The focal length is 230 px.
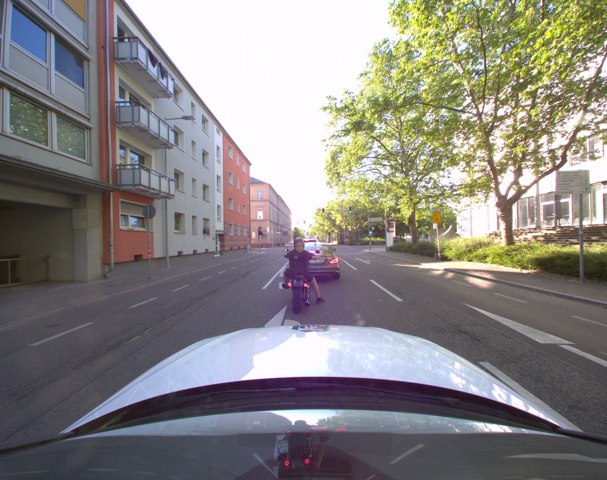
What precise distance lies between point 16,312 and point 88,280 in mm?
3871

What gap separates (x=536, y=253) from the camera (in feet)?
30.1

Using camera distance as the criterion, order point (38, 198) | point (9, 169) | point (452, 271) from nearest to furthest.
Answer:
1. point (9, 169)
2. point (38, 198)
3. point (452, 271)

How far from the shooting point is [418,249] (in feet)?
61.1

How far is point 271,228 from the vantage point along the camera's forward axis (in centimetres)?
5152

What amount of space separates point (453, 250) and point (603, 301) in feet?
28.7

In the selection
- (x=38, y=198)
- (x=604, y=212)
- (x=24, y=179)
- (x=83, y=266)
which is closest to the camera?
(x=24, y=179)

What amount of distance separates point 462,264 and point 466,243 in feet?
6.53

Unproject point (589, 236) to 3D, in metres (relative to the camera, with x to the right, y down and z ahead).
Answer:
(16.18, -0.13, 13.05)

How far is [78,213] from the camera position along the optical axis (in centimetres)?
889

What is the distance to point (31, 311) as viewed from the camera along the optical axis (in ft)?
17.9

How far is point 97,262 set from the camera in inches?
363

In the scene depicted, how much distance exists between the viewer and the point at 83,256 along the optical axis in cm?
889

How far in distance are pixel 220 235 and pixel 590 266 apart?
23205mm

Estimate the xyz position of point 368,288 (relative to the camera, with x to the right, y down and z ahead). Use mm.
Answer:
(1903, 1529, 7106)

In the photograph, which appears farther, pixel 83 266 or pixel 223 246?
pixel 223 246

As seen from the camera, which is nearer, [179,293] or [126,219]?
[179,293]

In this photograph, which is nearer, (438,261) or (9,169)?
(9,169)

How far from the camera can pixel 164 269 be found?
12.8 meters

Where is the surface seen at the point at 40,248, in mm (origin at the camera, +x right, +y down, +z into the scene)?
(-10687, 371, 9083)

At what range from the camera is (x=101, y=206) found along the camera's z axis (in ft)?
30.9

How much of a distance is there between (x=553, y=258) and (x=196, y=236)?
1930 cm

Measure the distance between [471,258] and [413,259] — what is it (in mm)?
3861
